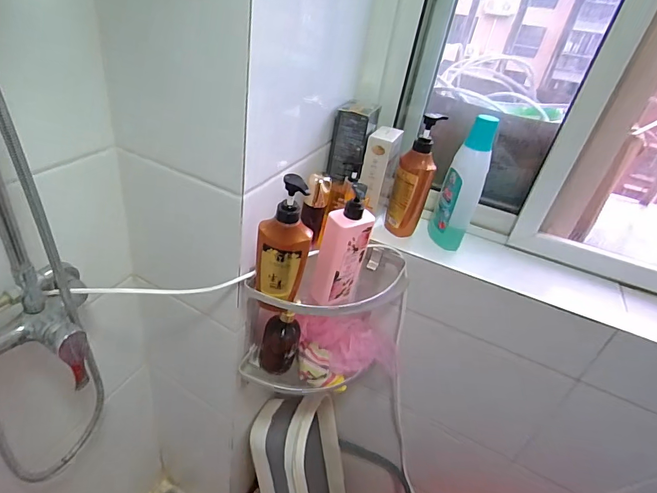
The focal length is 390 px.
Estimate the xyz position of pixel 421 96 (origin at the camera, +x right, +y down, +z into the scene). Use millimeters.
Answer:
(195, -324, 859)

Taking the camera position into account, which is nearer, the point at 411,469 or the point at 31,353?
the point at 31,353

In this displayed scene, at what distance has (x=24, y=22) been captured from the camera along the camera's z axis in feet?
1.57

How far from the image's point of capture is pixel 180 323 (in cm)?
101.8

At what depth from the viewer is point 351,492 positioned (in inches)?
50.84

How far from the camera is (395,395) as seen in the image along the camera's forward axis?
1.04 m

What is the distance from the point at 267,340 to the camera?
0.80 metres

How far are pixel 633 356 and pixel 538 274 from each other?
204 millimetres

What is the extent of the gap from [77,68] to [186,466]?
4.066 feet

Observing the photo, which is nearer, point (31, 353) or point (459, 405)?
point (31, 353)

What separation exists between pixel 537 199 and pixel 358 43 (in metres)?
0.47

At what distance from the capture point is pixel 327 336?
902mm

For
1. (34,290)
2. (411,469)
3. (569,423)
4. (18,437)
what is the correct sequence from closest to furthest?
(34,290) → (18,437) → (569,423) → (411,469)

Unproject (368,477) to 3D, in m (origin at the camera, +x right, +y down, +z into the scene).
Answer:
(0.110, 0.690, 1.243)

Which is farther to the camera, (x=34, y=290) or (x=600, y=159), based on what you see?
(x=600, y=159)

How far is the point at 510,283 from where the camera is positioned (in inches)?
35.31

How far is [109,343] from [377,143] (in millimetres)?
729

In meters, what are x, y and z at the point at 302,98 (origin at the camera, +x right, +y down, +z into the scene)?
(-0.056, -0.308, 0.803)

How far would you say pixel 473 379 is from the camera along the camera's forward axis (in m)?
0.98

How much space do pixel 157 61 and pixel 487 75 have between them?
3.346ft

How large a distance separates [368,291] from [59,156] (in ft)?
2.10

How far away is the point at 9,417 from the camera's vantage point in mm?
663

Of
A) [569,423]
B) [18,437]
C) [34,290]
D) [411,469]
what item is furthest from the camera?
[411,469]
